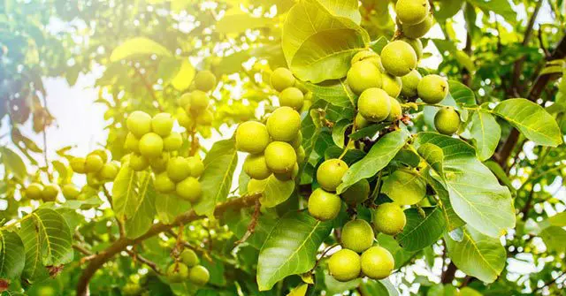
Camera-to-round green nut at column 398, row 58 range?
The depth is 39.9 inches.

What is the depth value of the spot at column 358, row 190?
Around 41.9 inches.

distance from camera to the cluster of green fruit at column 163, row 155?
That's 52.7 inches.

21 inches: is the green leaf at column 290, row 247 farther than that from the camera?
Yep.

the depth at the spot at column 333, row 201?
Roughly 41.3 inches.

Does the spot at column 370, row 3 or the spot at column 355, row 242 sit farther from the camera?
the spot at column 370, row 3

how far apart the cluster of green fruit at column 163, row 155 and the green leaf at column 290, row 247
~13.1 inches

